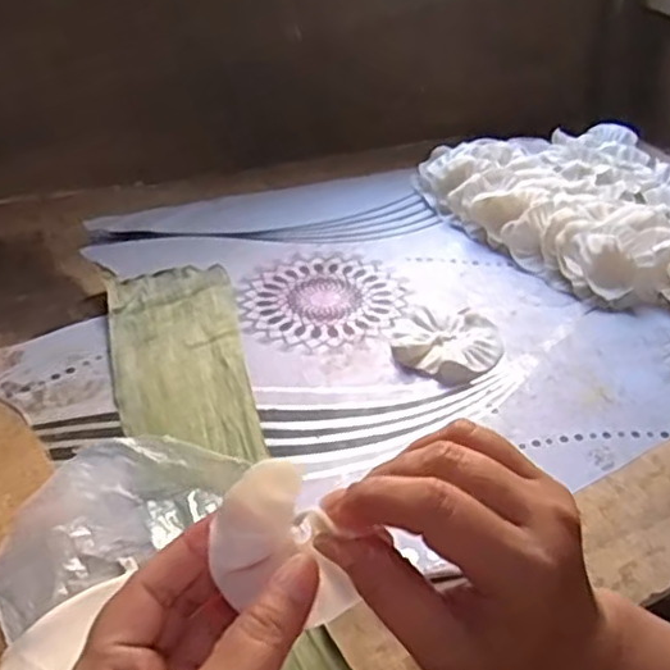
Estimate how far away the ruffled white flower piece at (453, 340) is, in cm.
54.6
